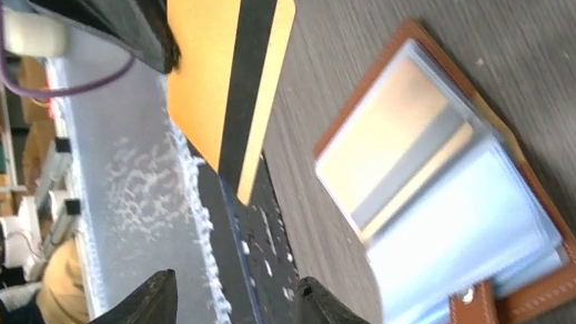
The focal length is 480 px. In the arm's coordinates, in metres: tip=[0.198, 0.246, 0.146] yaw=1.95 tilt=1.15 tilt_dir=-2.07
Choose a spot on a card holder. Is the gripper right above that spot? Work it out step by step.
Card holder: pixel (414, 99)
Going straight down, the gripper lands at: (458, 251)
Gap right in the image: about -0.028 m
Gap up in the image: about 0.073 m
Image right, in the arm's axes = (cos(yaw), sin(yaw)) = (cos(1.95), sin(1.95)) = (-0.370, 0.929)
Image up, in the arm's axes = (-sin(yaw), cos(yaw)) = (-0.929, -0.370)
Move = gap right * image right + gap up * image up = -0.028 * (-0.370, 0.929) + 0.073 * (-0.929, -0.370) = (-0.057, -0.053) m
New position = tip + move = (0.198, 0.246) + (-0.057, -0.053) = (0.141, 0.193) m
Length of the move = sqrt((-0.057)^2 + (-0.053)^2) = 0.078 m
Lined up (within 0.02 m)? 0.078 >= 0.02, so no
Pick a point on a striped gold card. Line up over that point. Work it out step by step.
Striped gold card: pixel (231, 8)
Going straight down, the gripper lands at: (458, 251)
Gap right in the image: about 0.012 m (as if seen from straight overhead; perspective puts the point's pixel left of the landing spot)
Gap up in the image: about 0.078 m
Image right, in the arm's axes = (cos(yaw), sin(yaw)) = (cos(1.95), sin(1.95)) = (-0.370, 0.929)
Image up, in the arm's axes = (-sin(yaw), cos(yaw)) = (-0.929, -0.370)
Move = gap right * image right + gap up * image up = 0.012 * (-0.370, 0.929) + 0.078 * (-0.929, -0.370) = (-0.077, -0.018) m
New position = tip + move = (0.198, 0.246) + (-0.077, -0.018) = (0.121, 0.228) m
Length of the move = sqrt((-0.077)^2 + (-0.018)^2) = 0.079 m
Lined up to begin with (within 0.02 m)? 0.079 >= 0.02, so no
